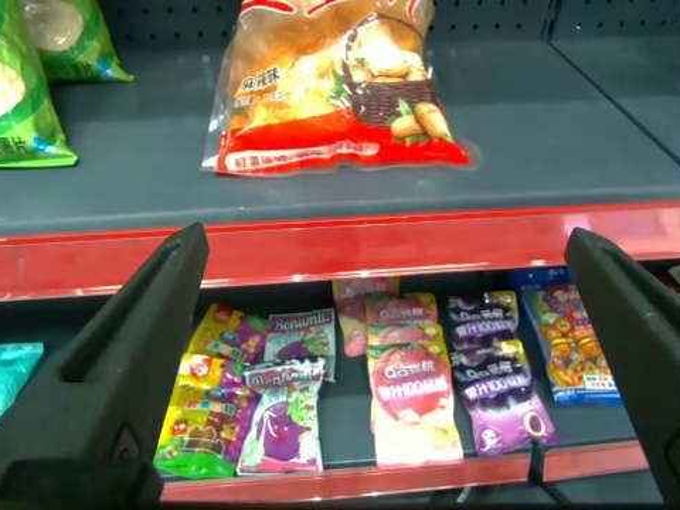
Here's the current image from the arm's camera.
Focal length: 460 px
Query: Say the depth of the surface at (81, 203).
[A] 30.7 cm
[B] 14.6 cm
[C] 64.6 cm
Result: A
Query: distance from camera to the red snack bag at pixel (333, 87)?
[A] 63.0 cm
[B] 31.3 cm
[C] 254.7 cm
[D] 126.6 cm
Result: B
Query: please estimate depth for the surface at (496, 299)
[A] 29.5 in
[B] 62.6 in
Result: A
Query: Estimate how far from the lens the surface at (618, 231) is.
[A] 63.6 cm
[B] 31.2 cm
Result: B
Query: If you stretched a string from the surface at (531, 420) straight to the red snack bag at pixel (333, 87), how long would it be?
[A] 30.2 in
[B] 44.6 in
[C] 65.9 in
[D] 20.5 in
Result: D
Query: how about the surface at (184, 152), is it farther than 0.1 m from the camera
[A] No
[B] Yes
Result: B
